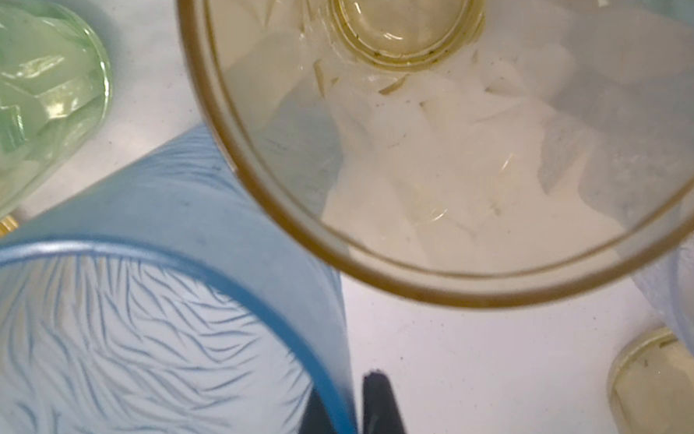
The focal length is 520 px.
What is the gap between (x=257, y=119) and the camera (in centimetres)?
7.4

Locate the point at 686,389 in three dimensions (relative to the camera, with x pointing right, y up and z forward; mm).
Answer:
(126, -57, 213)

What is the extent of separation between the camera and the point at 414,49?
0.198 m

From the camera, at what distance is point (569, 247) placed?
0.080 meters

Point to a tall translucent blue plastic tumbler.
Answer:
(78,422)

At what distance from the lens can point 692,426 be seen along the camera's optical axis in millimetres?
201

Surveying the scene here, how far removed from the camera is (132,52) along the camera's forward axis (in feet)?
0.653

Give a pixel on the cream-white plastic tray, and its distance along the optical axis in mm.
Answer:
(483, 364), 251 mm

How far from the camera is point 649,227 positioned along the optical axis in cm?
7.7

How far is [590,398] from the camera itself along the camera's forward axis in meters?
0.256

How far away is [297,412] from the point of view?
139 millimetres
